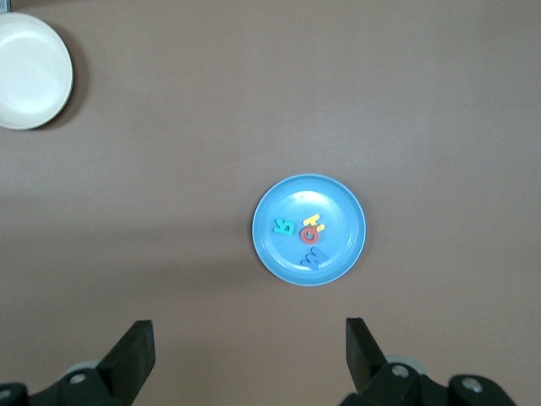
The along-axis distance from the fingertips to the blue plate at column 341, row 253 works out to 414mm.
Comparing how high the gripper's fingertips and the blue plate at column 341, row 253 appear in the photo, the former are lower.
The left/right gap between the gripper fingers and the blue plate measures 139mm right.
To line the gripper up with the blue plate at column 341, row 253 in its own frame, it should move 139mm right and 76mm down.
